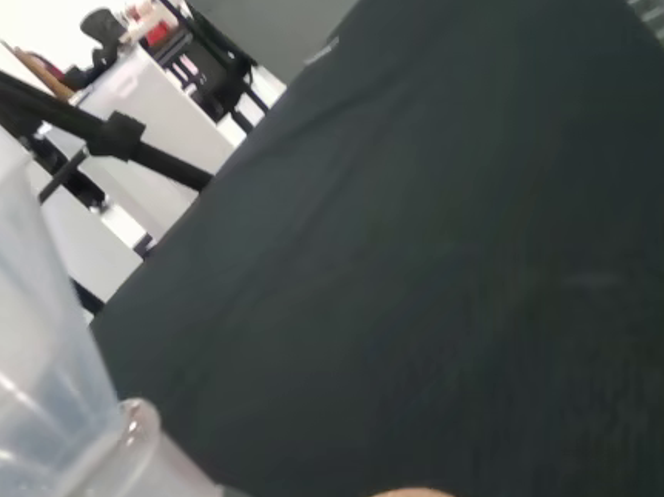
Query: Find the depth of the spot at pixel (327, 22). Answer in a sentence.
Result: The spot at pixel (327, 22) sits 213 cm from the camera.
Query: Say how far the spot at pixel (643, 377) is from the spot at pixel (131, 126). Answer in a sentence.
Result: The distance separating the spot at pixel (643, 377) and the spot at pixel (131, 126) is roughly 64 cm.
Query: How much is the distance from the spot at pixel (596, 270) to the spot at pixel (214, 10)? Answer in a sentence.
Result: The spot at pixel (596, 270) and the spot at pixel (214, 10) sit about 210 cm from each other.
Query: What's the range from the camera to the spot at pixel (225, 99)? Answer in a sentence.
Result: The z-distance from the camera to the spot at pixel (225, 99) is 360 cm.
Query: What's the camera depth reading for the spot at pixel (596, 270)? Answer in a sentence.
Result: In this image, the depth of the spot at pixel (596, 270) is roughly 27 cm.
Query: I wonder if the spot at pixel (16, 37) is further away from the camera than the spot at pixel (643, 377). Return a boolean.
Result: True
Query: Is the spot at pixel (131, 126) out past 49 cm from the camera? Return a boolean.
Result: True
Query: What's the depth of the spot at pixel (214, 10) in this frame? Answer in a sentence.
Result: The depth of the spot at pixel (214, 10) is 226 cm.
